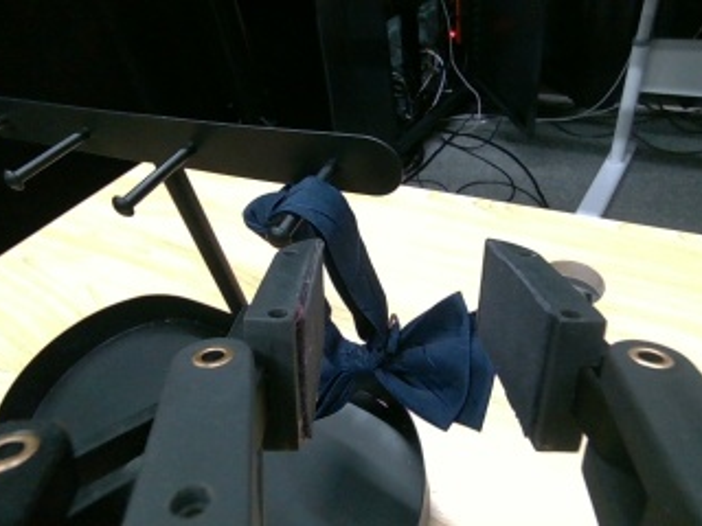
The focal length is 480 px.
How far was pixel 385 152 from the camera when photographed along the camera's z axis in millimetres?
157

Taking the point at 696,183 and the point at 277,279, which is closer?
the point at 277,279

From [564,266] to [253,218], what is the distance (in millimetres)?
273

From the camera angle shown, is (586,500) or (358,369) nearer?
(358,369)

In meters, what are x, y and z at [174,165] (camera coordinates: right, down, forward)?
(-0.069, -0.039, 0.189)

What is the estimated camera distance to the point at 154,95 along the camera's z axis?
129.6 cm

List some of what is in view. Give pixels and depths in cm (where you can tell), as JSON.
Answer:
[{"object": "navy fabric bow tie", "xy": [415, 362]}, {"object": "black metal peg rack", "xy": [231, 143], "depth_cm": 18.6}]

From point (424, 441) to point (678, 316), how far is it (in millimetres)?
187

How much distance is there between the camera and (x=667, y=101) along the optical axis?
1678 mm

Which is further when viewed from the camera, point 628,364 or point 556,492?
point 556,492

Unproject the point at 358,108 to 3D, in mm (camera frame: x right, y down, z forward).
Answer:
(25, -497, 1531)

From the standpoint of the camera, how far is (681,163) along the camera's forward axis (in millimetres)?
1467

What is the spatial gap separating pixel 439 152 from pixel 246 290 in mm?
1479

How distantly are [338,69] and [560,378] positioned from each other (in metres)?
1.489

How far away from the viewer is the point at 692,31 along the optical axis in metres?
1.386

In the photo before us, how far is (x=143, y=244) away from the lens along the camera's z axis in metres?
0.489

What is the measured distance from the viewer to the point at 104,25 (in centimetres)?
113.3

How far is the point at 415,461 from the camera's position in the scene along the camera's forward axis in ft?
0.850
